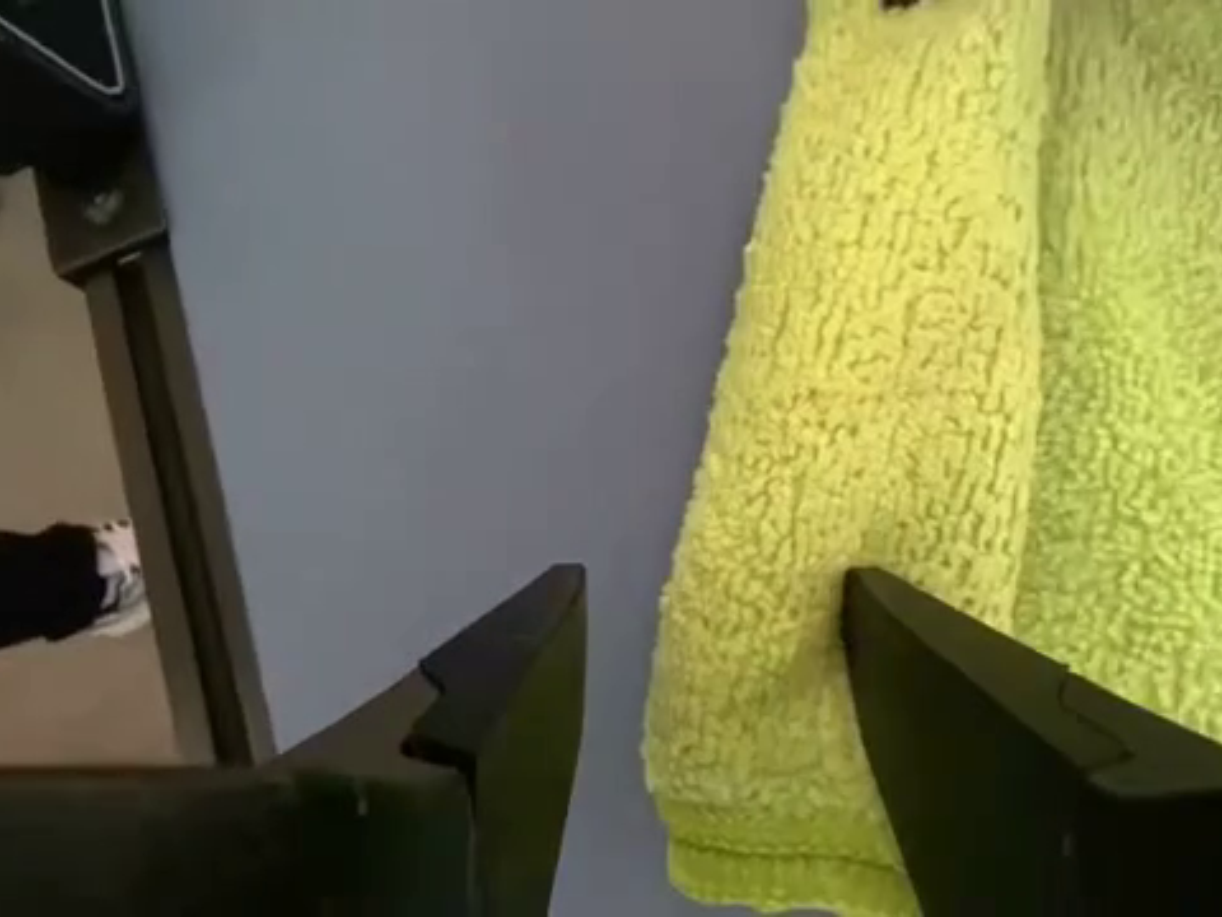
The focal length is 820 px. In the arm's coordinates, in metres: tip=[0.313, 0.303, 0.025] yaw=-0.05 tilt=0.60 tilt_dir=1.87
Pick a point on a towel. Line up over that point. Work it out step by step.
Towel: pixel (1078, 390)
Going straight down, the gripper lands at: (709, 601)
Gap right in the image ~ 0.054 m
Gap up in the image ~ 0.031 m
Image right, in the arm's axes = (cos(yaw), sin(yaw)) = (cos(-0.05), sin(-0.05)) = (0.999, -0.050)
Image up, in the arm's axes = (-sin(yaw), cos(yaw)) = (0.050, 0.999)
Move = gap right * image right + gap up * image up = 0.054 * (0.999, -0.050) + 0.031 * (0.050, 0.999) = (0.055, 0.028) m
Target = tip + move = (0.313, 0.303) + (0.055, 0.028) = (0.368, 0.331) m
Length of the move = sqrt(0.055**2 + 0.028**2) = 0.062 m
Lined up to begin with (within 0.02 m)? 0.062 >= 0.02, so no
